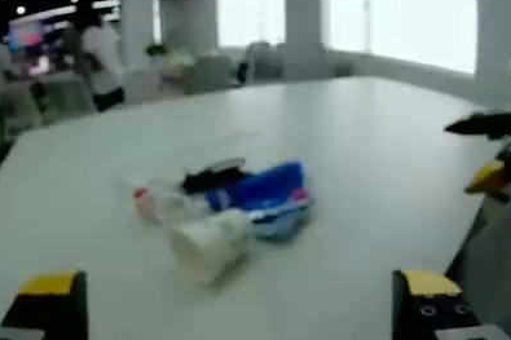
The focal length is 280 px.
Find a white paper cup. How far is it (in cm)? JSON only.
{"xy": [208, 244], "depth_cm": 27.4}
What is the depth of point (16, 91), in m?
1.937
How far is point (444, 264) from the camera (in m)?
0.271
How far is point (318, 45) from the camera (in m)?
1.757
